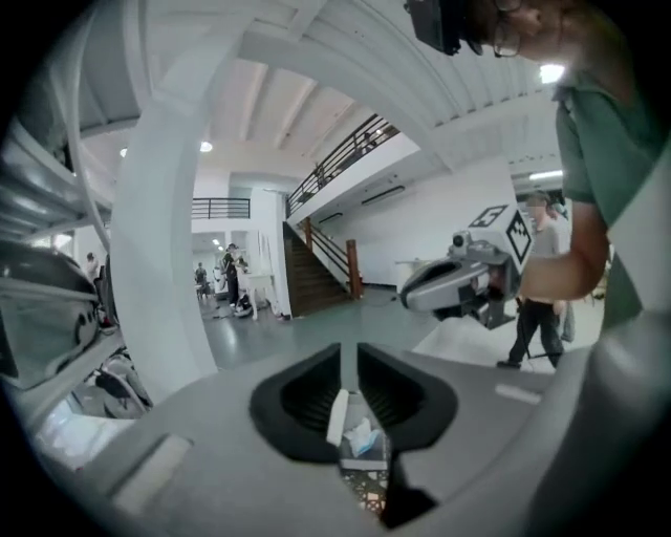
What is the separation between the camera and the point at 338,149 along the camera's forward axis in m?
3.315

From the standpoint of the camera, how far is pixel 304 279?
3.332 meters

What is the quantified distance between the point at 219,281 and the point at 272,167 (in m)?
4.431

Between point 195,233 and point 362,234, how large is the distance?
5216mm

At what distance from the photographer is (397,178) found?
3.066 metres

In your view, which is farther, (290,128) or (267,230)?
(290,128)

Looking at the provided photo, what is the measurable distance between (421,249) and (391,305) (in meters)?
1.407

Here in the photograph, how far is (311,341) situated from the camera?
171.0 centimetres

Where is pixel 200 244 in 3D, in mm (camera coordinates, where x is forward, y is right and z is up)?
(4204, -4672, 755)

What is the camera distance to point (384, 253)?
3942 millimetres

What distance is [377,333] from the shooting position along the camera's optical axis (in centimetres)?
181.9

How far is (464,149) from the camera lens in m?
1.788

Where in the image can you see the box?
(338, 419)

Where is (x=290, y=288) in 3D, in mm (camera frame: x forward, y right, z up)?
(2503, -830, -349)

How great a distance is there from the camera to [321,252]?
174.56 inches

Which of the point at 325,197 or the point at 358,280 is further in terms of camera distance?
the point at 325,197

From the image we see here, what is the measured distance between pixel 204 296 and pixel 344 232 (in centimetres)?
489.4

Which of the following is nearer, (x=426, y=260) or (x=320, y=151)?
(x=426, y=260)
